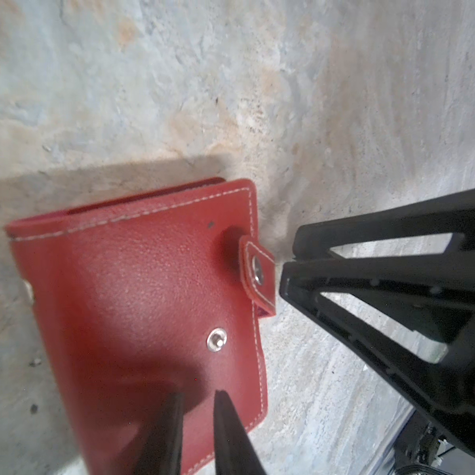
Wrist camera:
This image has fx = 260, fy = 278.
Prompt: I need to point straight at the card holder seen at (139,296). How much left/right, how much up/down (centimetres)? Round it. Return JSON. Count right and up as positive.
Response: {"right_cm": -2, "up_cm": 4}

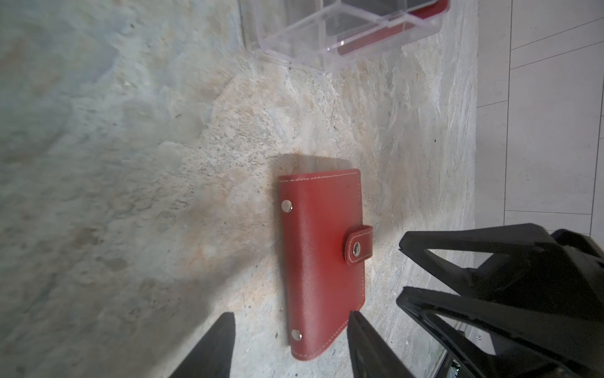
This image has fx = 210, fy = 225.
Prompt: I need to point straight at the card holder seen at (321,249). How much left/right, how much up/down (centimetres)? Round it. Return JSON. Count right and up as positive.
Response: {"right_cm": 2, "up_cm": 1}

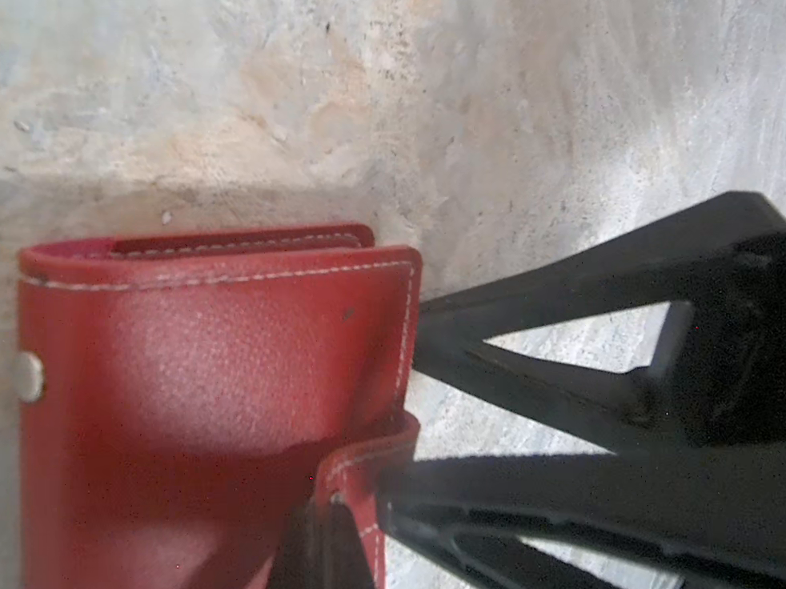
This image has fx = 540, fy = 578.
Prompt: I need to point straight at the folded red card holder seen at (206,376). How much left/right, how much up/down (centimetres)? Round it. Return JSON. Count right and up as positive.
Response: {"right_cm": -2, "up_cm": 3}

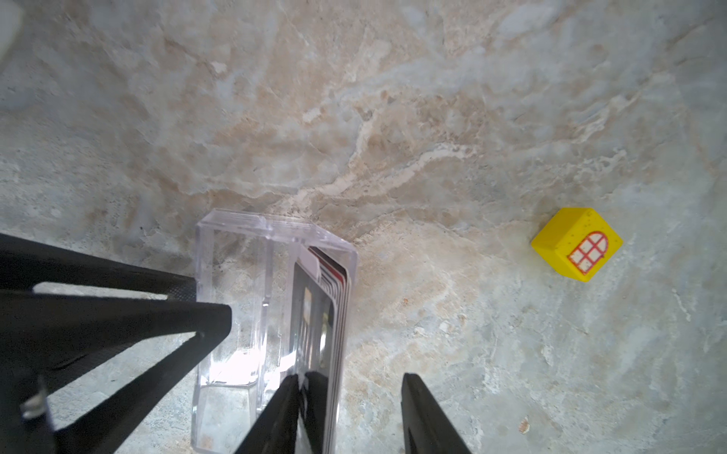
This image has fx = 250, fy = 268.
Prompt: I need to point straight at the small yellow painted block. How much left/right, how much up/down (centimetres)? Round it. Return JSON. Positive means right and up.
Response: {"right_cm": 12, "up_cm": 3}

